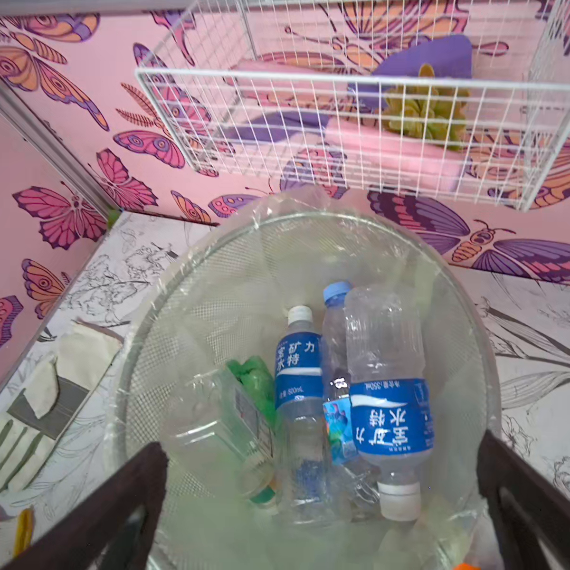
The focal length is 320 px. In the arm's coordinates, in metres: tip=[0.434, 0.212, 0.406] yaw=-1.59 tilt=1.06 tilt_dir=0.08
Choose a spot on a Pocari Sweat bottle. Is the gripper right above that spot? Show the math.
Pocari Sweat bottle: pixel (391, 396)
Going straight down, the gripper lands at: (362, 492)
Offset right in the image: about 0.027 m
Offset up in the image: about 0.053 m
Image right, in the arm's axes = (cos(yaw), sin(yaw)) = (cos(-1.59), sin(-1.59)) = (-0.019, -1.000)
Image up, in the arm's axes = (-sin(yaw), cos(yaw)) = (1.000, -0.019)
Move = offset right * image right + offset up * image up = 0.027 * (-0.019, -1.000) + 0.053 * (1.000, -0.019) = (0.052, -0.028) m
Target = tip + move = (0.434, 0.212) + (0.052, -0.028) = (0.486, 0.184) m
Length of the move = sqrt(0.052^2 + (-0.028)^2) = 0.059 m
Lined up (within 0.02 m)? 0.059 >= 0.02, so no
